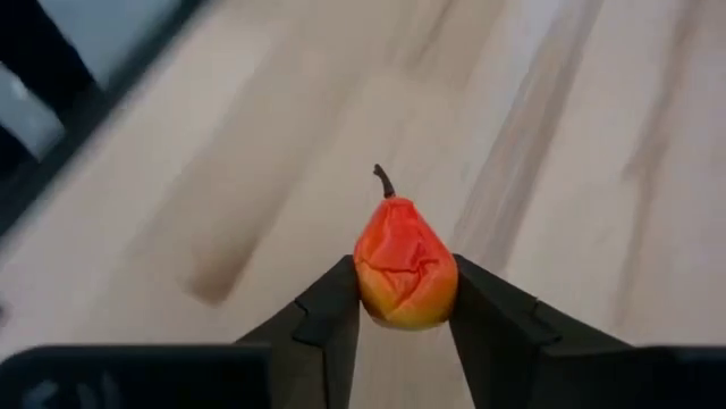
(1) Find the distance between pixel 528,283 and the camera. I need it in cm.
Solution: It's roughly 14.4 cm from the lens.
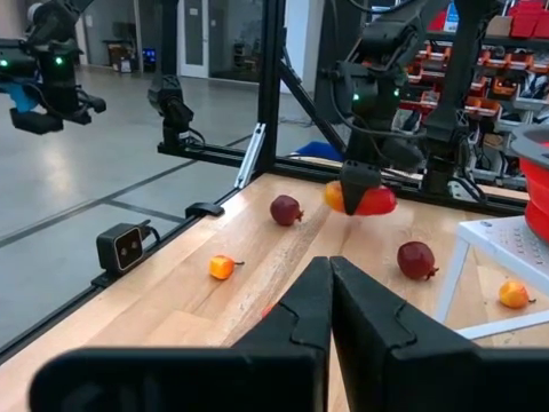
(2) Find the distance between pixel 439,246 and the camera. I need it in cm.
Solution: It's roughly 56.2 cm from the lens.
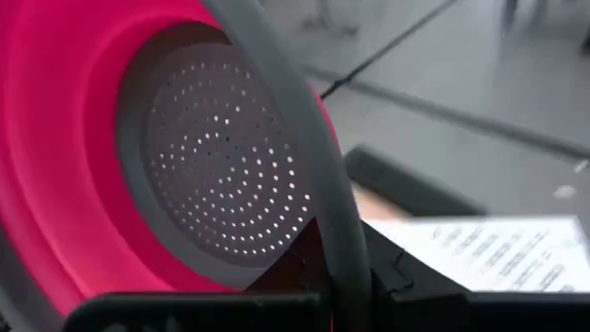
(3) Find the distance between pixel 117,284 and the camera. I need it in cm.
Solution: It's roughly 16.1 cm from the lens.
